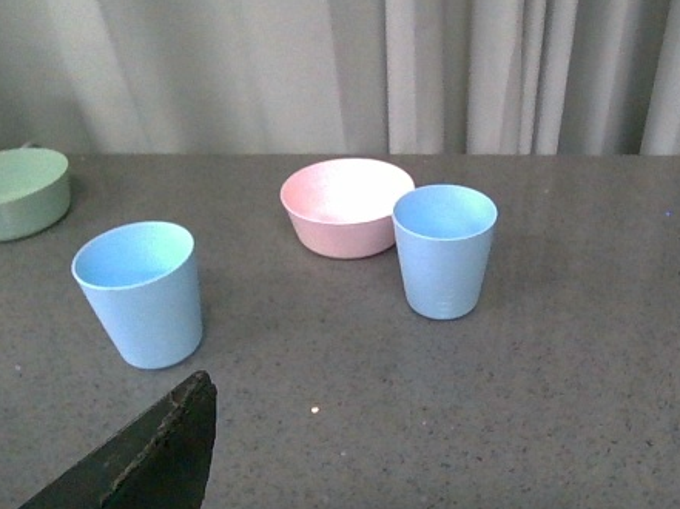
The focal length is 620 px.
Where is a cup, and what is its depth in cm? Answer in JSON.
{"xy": [136, 270], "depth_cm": 43.7}
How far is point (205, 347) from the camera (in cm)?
44.5
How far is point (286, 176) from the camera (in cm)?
67.6
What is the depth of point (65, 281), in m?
0.511
